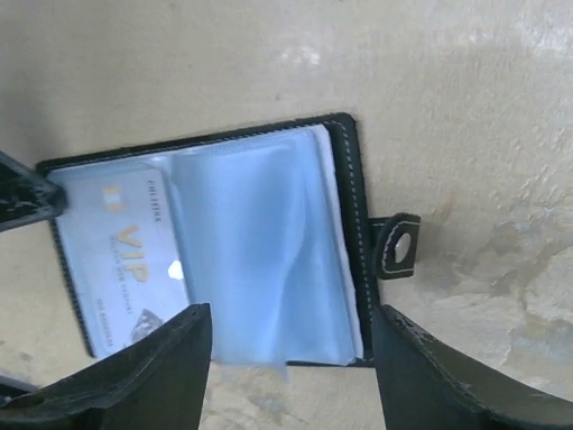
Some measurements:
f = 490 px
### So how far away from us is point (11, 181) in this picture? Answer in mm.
202 mm.

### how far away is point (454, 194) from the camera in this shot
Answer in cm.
17.6 cm.

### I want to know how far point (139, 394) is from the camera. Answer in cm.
8.1 cm.

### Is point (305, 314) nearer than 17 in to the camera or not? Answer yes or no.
Yes.

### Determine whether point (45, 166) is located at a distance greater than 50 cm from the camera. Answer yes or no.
No.

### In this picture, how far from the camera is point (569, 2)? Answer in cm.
15.0 cm.

